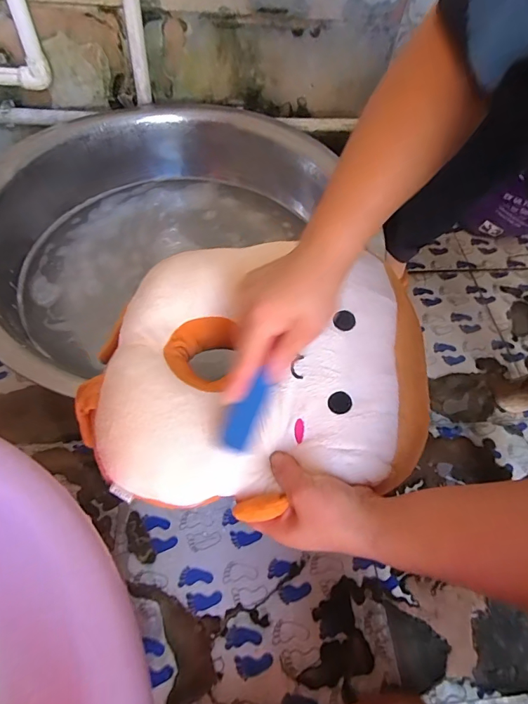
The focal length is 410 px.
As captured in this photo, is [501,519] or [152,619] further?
[152,619]

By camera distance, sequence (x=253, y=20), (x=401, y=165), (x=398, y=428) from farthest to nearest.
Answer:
1. (x=253, y=20)
2. (x=398, y=428)
3. (x=401, y=165)

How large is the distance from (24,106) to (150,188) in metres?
0.28

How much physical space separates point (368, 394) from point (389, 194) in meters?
0.16

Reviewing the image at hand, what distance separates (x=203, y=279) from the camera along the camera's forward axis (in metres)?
0.41

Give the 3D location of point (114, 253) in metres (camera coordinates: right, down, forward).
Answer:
(-0.241, -0.158, 0.656)

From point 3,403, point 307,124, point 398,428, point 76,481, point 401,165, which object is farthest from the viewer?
point 307,124

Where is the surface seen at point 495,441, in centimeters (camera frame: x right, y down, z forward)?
(33.0, 12.8, 58.2)

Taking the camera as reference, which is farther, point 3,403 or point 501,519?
point 3,403

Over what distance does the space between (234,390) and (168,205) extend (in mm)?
522

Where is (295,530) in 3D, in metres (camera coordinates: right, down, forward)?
(0.024, 0.137, 0.312)

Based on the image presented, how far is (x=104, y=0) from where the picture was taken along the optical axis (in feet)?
2.12

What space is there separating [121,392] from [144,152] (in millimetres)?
544

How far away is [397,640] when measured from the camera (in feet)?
1.43

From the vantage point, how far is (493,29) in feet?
0.74

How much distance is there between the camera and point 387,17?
70.3 cm

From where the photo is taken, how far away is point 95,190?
72.2cm

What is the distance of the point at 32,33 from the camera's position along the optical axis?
64.7cm

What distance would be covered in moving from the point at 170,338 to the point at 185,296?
0.04 metres

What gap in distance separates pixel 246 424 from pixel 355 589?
27.5cm

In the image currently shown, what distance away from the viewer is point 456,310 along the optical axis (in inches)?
28.27

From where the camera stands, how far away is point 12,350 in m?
0.44

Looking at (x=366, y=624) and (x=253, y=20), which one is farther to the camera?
(x=253, y=20)
